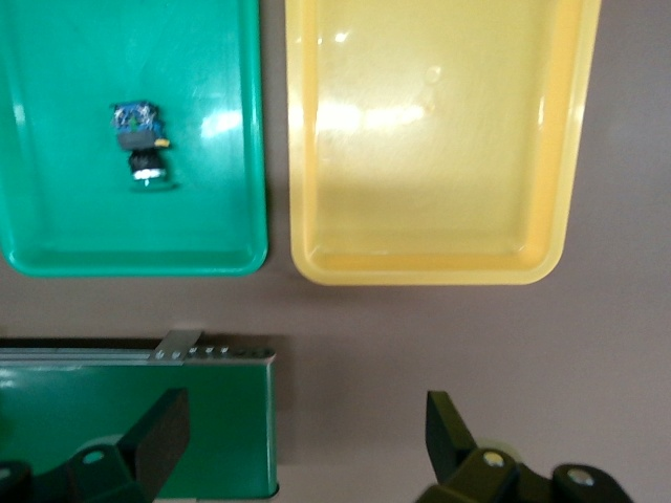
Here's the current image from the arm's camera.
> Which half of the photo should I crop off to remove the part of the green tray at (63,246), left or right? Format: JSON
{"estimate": "left"}
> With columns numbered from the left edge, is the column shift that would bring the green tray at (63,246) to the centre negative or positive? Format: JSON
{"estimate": "positive"}
